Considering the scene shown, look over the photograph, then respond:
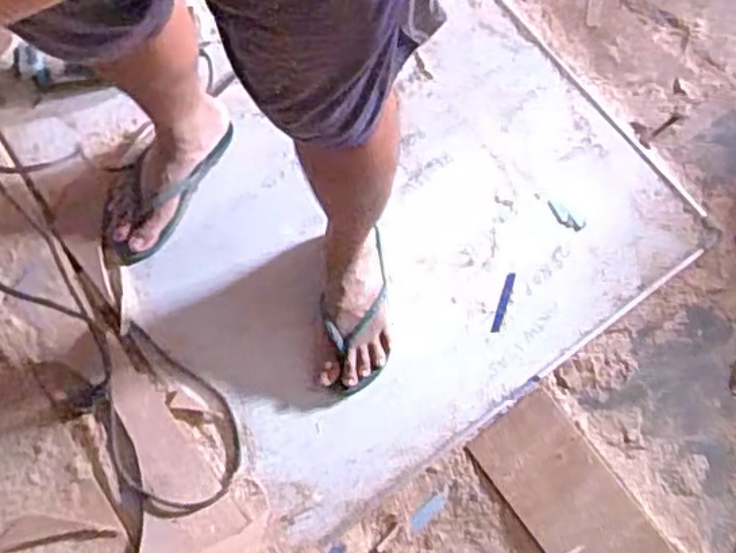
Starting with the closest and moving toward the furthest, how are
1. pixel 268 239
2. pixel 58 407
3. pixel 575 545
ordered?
pixel 575 545 → pixel 58 407 → pixel 268 239

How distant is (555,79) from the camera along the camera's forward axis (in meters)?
1.200

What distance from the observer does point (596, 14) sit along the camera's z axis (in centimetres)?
125.0

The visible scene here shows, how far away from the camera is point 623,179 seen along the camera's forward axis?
1.138 meters

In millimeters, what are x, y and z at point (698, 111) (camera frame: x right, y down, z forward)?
(529, -264, 1169)

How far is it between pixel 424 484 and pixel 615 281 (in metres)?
0.394

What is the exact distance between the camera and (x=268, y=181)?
46.55 inches

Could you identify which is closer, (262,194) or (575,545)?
(575,545)

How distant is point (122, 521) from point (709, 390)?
2.576ft

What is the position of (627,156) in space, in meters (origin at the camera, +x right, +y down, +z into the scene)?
(0.404, -0.188, 1.151)

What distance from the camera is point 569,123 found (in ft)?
3.853

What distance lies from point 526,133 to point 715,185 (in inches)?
11.88

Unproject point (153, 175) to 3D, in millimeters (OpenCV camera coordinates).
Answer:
(-305, -146, 1122)

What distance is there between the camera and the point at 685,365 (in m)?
1.023

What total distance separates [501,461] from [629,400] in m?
0.196

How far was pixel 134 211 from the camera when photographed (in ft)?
3.850

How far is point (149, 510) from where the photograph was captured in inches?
38.93

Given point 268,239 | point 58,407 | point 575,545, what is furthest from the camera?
point 268,239

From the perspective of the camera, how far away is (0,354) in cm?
107.6

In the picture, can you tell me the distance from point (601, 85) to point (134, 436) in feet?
2.846

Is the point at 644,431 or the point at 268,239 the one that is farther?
the point at 268,239

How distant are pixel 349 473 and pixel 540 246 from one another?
0.419 metres

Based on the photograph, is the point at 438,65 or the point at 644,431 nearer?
the point at 644,431
